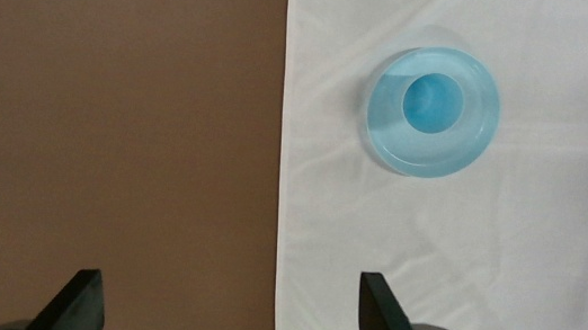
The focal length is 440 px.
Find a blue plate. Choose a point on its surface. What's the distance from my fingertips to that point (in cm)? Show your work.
Where the fingertips would meet: pixel (230, 297), depth ~ 16.4 cm
Blue plate: pixel (433, 105), depth ~ 60.8 cm
Ahead = object depth - fingertip depth = 60.8 - 16.4 = 44.4 cm
Right of the fingertips ~ 25.5 cm
Down from the fingertips ~ -10.0 cm
Distance = sqrt(ahead**2 + right**2 + down**2) = sqrt(44.4**2 + 25.5**2 + (-10.0)**2) = 52.2 cm
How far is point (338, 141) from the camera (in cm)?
62.7
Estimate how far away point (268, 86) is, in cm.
61.4
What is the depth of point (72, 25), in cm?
60.2
